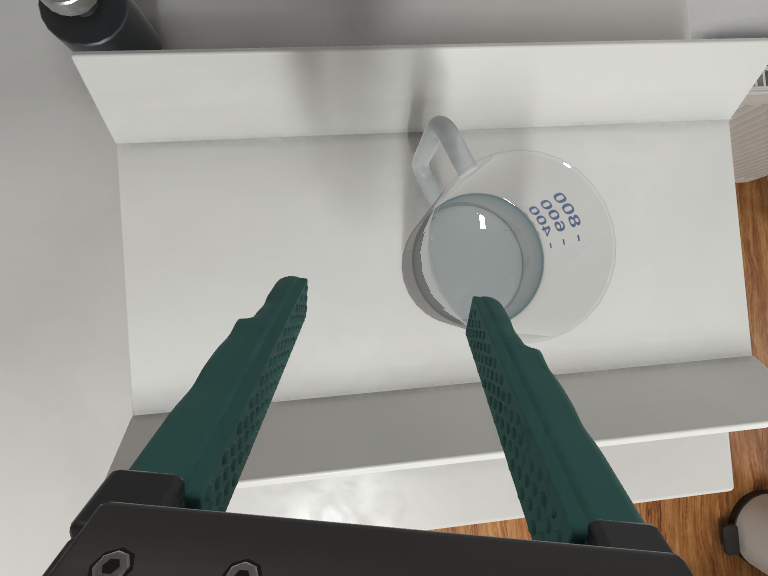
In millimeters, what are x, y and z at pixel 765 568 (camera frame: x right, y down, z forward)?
(1157, 851, 1292)

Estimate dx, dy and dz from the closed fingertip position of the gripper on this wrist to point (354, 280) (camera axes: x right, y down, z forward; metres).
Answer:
(-0.026, -0.013, 0.176)

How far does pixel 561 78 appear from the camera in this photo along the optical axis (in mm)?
331

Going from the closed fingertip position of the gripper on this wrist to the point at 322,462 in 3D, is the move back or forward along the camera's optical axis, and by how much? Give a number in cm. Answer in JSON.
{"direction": "forward", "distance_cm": 12.4}

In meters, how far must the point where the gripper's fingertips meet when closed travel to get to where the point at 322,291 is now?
0.180

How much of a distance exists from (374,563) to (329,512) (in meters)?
0.398

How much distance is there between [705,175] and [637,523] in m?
0.409

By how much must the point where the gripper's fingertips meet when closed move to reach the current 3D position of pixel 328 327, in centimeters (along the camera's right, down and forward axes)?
(-4.6, 2.4, 17.2)

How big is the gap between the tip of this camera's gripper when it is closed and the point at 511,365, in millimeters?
60

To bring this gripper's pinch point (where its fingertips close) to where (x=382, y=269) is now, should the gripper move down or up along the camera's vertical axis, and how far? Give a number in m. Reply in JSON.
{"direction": "up", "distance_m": 0.022}

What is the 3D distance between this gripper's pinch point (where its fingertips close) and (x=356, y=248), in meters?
0.182

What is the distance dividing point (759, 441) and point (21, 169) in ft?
6.524

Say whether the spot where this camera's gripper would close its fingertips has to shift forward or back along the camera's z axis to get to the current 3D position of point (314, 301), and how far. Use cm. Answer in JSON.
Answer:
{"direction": "forward", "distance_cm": 17.2}

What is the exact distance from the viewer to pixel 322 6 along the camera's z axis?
42.1cm

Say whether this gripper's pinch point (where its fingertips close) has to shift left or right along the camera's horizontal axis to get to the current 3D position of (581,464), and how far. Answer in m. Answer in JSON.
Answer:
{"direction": "right", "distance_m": 0.038}

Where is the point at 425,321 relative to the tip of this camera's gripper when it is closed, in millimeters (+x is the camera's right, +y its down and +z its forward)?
(32, 20, 180)

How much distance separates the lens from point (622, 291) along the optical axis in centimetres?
36.5

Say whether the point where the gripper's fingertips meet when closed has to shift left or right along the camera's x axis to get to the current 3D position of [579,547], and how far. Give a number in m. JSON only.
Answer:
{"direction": "right", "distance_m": 0.025}

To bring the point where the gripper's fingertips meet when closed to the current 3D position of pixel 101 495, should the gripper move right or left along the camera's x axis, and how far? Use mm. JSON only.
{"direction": "left", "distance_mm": 46}

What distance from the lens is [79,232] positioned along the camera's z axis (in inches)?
15.47
